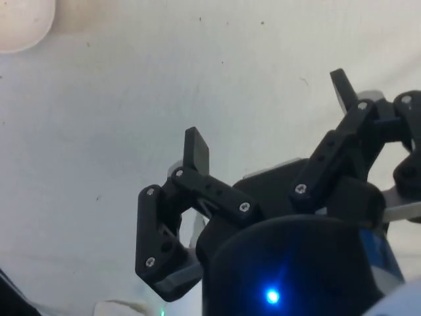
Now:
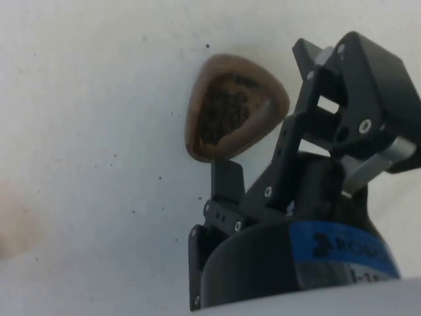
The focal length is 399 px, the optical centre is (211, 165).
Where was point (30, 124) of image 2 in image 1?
out of view
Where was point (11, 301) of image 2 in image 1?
[41, 89]
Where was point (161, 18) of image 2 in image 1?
out of view
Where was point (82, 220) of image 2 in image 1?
[151, 16]
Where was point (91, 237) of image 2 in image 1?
[150, 38]
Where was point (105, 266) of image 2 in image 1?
[148, 75]
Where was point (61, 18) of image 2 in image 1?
out of view
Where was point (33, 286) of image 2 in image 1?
[71, 77]
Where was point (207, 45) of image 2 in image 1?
out of view
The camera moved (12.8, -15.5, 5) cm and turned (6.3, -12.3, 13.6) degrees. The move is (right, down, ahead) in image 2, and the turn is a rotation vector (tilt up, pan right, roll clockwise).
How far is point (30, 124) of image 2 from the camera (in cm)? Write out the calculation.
In image 1: out of view, so can't triangulate
Depth by eye ≈ 33.3 cm
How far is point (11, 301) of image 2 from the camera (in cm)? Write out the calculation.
In image 1: (41, 89)
Lens distortion: small
Corrected for the turn = (41, 89) rotated by (-6.3, 12.3, -13.6) degrees = (129, 166)
Shift in y = 166 − 301 = -135 px
Pixels from centre = 166 − 165 = 1 px
Depth = (focal length × move down − pixels from centre × move ahead) / shift = (399 × (-15.5) − 1 × 5) / (-135) = (-6184.5 − 5) / (-135) = -6189.5 / (-135) = 45.8 cm
